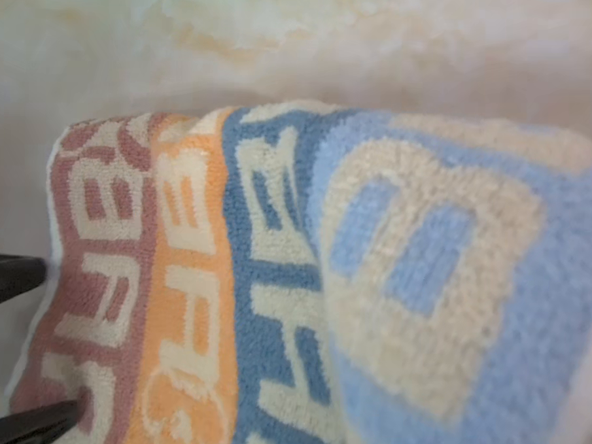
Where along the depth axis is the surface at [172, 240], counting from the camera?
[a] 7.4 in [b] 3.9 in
[a]
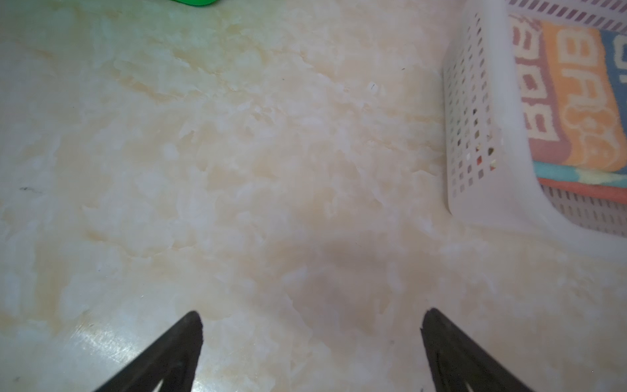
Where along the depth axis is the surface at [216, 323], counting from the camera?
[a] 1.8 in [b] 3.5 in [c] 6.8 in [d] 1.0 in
[c]
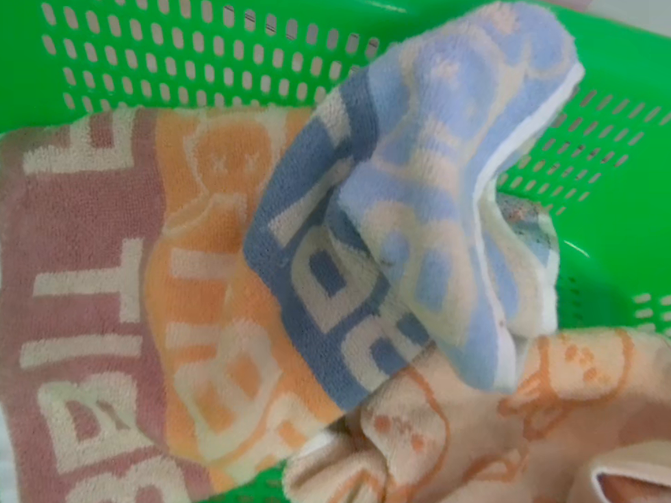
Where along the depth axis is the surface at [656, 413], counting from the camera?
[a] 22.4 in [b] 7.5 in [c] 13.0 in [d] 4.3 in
[b]
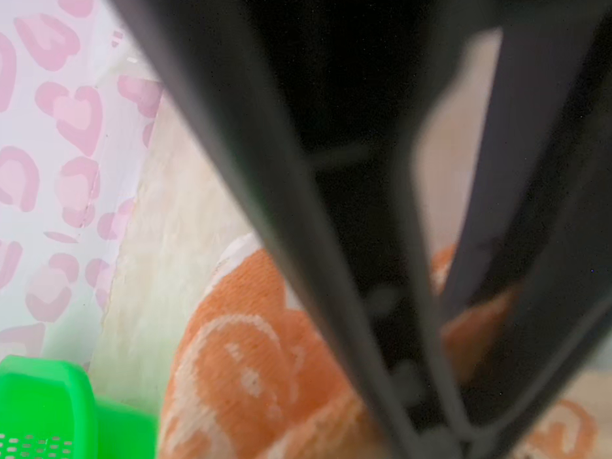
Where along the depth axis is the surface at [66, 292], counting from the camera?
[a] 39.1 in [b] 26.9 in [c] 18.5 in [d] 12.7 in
[c]
